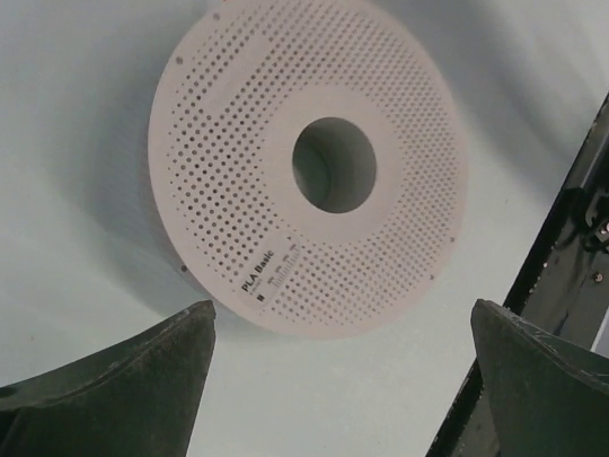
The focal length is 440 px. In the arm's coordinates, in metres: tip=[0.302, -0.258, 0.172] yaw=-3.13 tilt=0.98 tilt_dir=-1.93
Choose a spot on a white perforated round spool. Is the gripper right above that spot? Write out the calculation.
White perforated round spool: at (288, 61)
Where the gripper would land: (259, 291)
Gap right in the image ≈ 0.014 m
Gap up in the image ≈ 0.123 m
Image right, in the arm's axes = (cos(yaw), sin(yaw)) = (cos(-3.13), sin(-3.13)) = (-1.000, -0.012)
Image up, in the arm's axes = (-sin(yaw), cos(yaw)) = (0.012, -1.000)
Move = gap right × image right + gap up × image up = 0.014 × (-1.000, -0.012) + 0.123 × (0.012, -1.000) = (-0.013, -0.123) m
Goal = tip + move = (0.302, -0.258) + (-0.013, -0.123) = (0.289, -0.381) m
Length of the move = √((-0.013)² + (-0.123)²) = 0.124 m
Lined up (within 0.02 m)? 0.124 ≥ 0.02, so no
